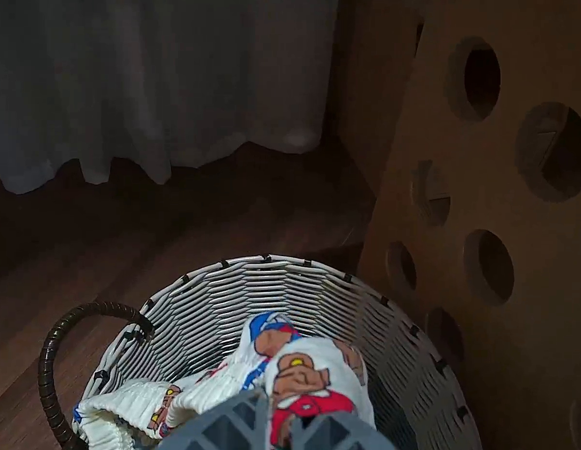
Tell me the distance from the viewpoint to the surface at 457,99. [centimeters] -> 33.9 cm.
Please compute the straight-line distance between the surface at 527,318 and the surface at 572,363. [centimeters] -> 4.1 cm.
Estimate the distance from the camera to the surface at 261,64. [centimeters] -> 97.2 cm.
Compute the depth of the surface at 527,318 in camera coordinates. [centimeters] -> 29.6 cm.
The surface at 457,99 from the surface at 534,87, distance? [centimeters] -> 7.9 cm.
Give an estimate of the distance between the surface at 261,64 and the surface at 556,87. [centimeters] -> 79.4 cm.
